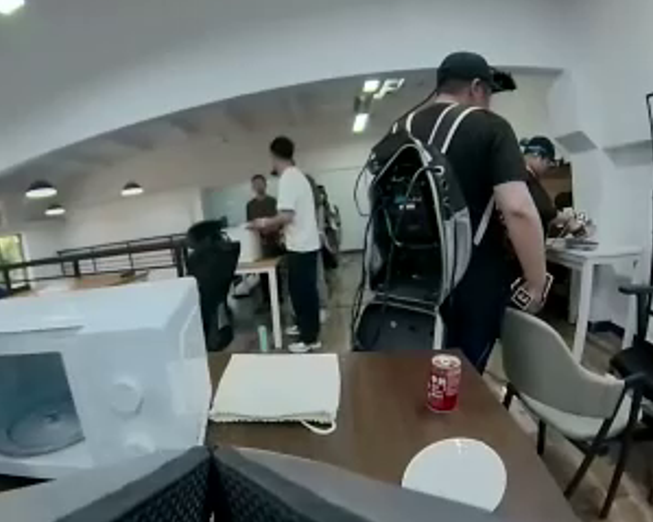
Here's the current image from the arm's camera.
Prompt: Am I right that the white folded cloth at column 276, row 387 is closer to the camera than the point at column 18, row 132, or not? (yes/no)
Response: yes

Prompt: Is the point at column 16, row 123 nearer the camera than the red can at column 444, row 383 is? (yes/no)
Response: no

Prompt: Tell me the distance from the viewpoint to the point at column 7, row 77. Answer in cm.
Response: Roughly 198.5 cm from the viewpoint.

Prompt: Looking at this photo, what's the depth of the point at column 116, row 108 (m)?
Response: About 2.227 m.

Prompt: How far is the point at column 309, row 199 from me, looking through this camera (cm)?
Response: It's about 263.0 cm away.

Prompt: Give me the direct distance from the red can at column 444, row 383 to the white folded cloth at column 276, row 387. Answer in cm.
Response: Straight line: 30.6 cm.

